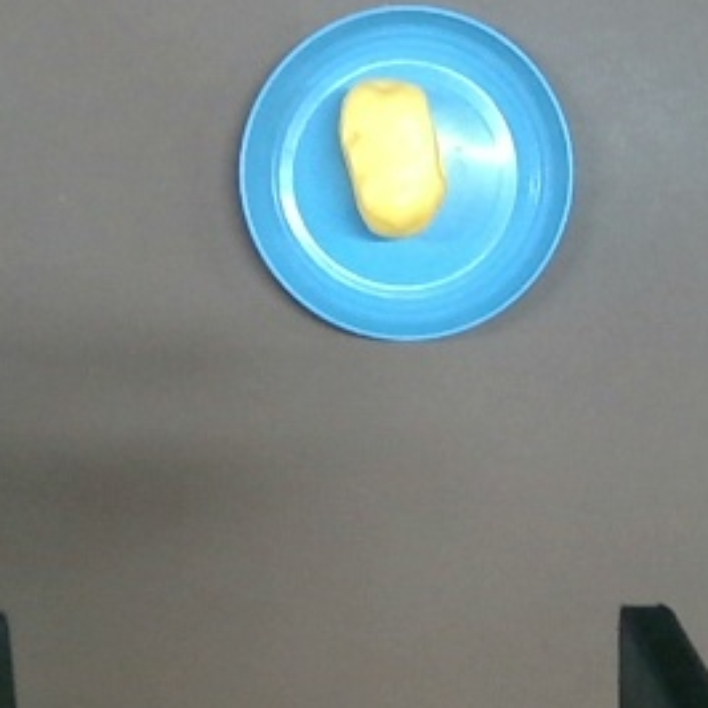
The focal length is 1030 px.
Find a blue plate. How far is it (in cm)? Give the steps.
Location: (427, 286)
Edge pixels: (288, 291), (524, 56)
Size in pixels = sqrt((524 - 288)^2 + (291 - 56)^2) = 333 px
Physical size: about 19.8 cm
Distance = focal length * physical size / size in pixels = 1030 * 19.8 / 333 = 61.2 cm
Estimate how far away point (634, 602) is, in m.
0.65
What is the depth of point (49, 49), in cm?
62.4
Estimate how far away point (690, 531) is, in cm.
64.5
